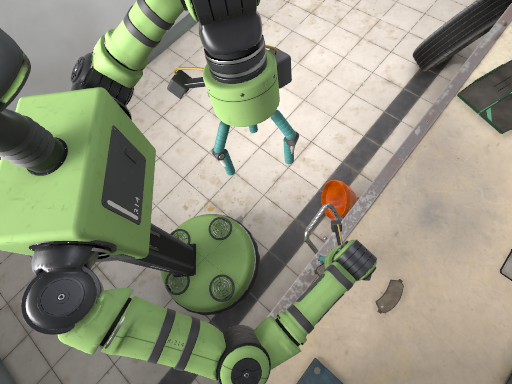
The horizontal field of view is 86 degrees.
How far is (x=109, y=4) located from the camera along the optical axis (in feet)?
6.27

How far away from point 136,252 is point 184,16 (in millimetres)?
2540

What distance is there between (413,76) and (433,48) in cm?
35.1

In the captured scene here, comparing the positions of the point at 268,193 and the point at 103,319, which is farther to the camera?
the point at 268,193

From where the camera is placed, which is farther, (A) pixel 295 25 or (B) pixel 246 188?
(A) pixel 295 25

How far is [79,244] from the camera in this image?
42.1 cm

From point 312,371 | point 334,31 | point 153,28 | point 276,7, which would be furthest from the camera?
point 276,7

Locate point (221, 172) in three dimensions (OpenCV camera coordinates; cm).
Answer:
(-24.7, -14.0, 197.2)

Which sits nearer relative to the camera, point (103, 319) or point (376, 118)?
point (103, 319)

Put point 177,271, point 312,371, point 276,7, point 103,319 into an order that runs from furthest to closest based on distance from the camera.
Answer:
point 276,7 → point 177,271 → point 312,371 → point 103,319

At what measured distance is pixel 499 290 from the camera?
75.9 centimetres

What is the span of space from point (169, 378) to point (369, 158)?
184.0cm

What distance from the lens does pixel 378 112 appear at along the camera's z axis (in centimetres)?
204.1

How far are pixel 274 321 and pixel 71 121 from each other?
0.49 m

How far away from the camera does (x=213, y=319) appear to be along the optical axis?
162.5 cm

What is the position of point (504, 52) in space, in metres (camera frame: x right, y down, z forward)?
(0.945, -0.531, 1.046)

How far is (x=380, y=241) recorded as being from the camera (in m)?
0.83

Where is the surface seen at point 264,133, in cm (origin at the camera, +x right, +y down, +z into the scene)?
(6.4, -43.8, 206.0)

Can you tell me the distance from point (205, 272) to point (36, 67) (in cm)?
174.0

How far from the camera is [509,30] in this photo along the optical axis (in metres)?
1.08

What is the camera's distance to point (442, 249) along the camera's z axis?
2.657 feet

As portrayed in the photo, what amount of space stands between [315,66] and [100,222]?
7.325ft

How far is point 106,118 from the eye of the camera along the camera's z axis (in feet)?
1.58
